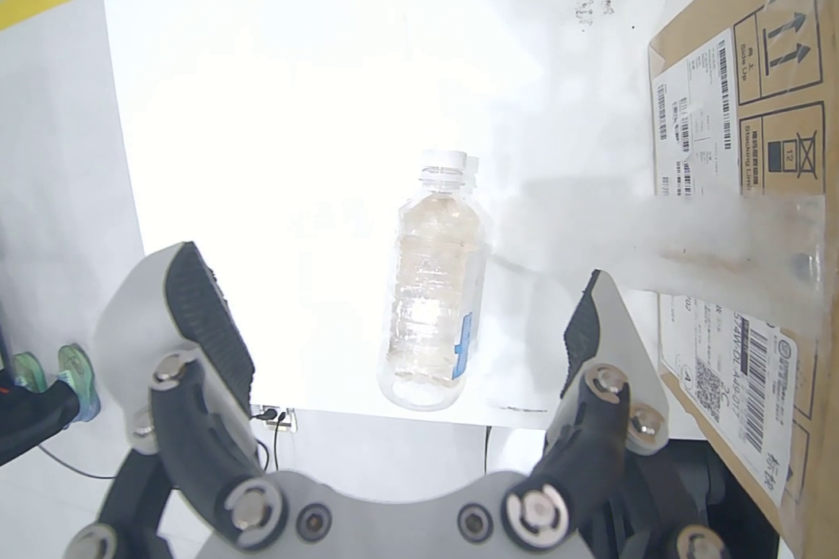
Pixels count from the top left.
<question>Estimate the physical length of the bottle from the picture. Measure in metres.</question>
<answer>0.181</answer>
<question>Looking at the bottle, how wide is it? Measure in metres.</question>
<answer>0.065</answer>
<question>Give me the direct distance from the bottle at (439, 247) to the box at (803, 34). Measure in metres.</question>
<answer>0.198</answer>
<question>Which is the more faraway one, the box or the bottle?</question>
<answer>bottle</answer>
